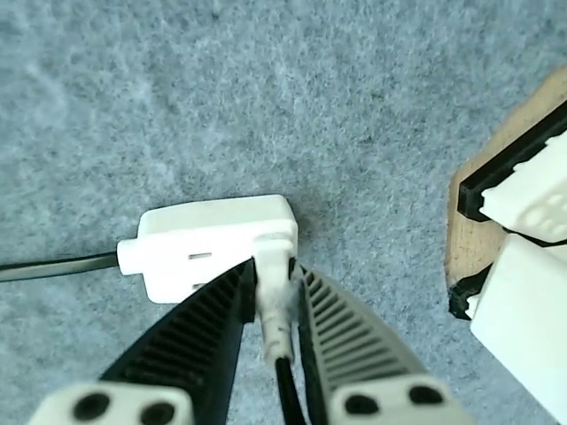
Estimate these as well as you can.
[INFO] pixel (121,333) range from camera (inches): 5.3
[INFO] camera range to pixel (379,168) (inches): 5.4
[INFO] measured depth of pixel (204,327) (inches): 3.8
[INFO] pixel (405,379) distance from lens (inches): 3.1
